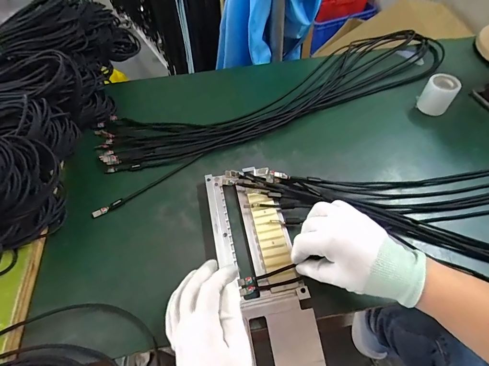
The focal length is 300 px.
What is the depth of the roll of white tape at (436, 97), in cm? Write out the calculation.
Edge pixels: (450, 74), (426, 114)
Physical size ≈ 8.2 cm
Size in the image = √((450 − 426)² + (114 − 74)²) = 47 px
Distance = focal length × physical size / size in the image = 300 × 8.2 / 47 = 52.3 cm
